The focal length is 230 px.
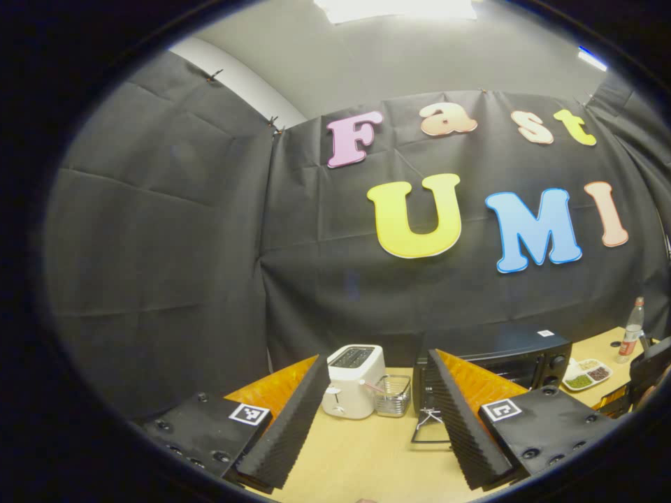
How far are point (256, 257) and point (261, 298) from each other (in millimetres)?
204

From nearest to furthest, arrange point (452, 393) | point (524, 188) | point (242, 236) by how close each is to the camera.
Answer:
point (452, 393), point (524, 188), point (242, 236)

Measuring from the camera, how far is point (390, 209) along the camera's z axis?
78.8 cm

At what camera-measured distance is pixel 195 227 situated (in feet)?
2.28

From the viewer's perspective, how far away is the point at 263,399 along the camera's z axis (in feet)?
0.28

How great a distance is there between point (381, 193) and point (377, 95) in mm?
2001

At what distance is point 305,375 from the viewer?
115 millimetres

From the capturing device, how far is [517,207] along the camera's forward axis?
1.921 ft

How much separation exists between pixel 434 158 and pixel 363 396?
0.95m

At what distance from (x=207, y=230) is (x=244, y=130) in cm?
67.9

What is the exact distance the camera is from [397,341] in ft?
2.30

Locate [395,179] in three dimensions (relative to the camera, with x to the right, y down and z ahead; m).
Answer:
(0.226, -0.325, 0.813)

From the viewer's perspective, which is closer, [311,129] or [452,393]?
[452,393]

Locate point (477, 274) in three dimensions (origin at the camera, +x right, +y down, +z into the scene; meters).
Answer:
(0.462, 0.085, 0.622)

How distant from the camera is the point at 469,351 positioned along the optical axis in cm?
36.4

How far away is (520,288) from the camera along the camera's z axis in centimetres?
53.9

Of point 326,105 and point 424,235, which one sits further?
point 326,105

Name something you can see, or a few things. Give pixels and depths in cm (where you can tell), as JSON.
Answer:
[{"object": "oven", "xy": [504, 353], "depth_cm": 30.1}, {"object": "white toaster", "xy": [354, 381], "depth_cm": 41.0}, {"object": "small wire basket", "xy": [393, 395]}, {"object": "bottle", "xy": [632, 320]}]
